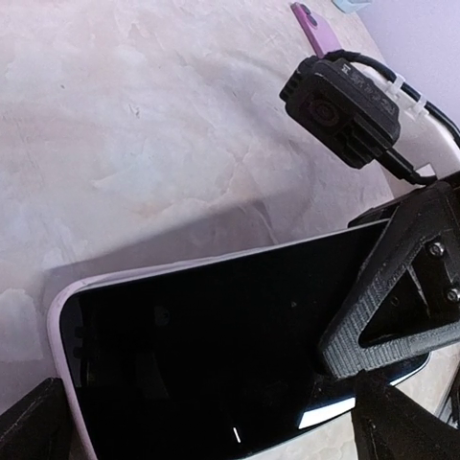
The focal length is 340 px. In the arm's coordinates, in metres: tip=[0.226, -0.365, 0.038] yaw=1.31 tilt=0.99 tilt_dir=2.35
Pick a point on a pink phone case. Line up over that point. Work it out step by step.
Pink phone case: at (321, 35)
Where the gripper would land: (203, 397)
Error right in the image ≈ 0.175 m
Error up in the image ≈ 0.322 m
Image right, in the arm's axes = (cos(yaw), sin(yaw)) = (cos(1.31), sin(1.31)) = (0.258, 0.966)
Image up, in the arm's axes = (-sin(yaw), cos(yaw)) = (-0.966, 0.258)
Move = error right × image right + error up × image up = 0.175 × (0.258, 0.966) + 0.322 × (-0.966, 0.258) = (-0.266, 0.252) m
Goal = tip + move = (0.226, -0.365) + (-0.266, 0.252) = (-0.040, -0.113) m
Length of the move = √((-0.266)² + 0.252²) = 0.366 m
Lined up before moving (within 0.02 m)? 0.366 ≥ 0.02, so no
